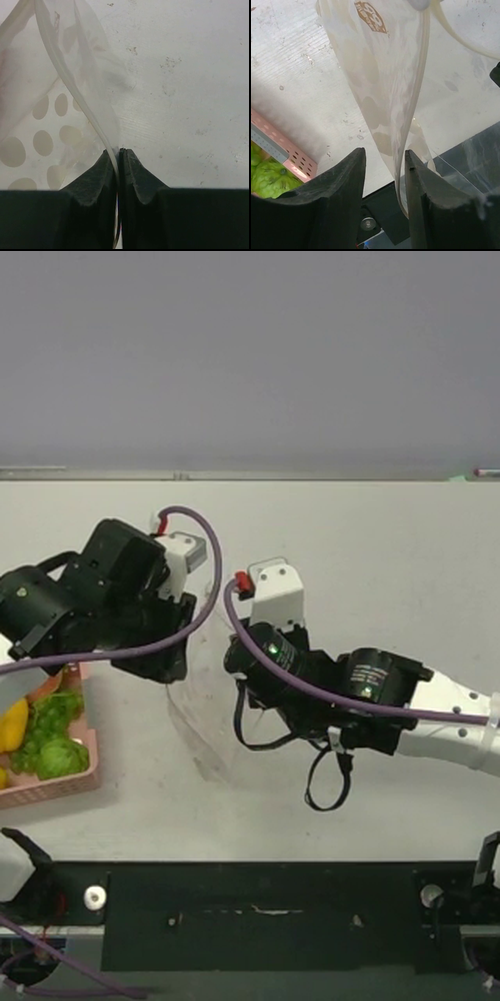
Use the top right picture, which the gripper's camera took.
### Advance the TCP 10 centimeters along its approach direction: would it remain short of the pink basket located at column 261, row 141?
no

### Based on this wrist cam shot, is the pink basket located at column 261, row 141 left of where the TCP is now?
yes

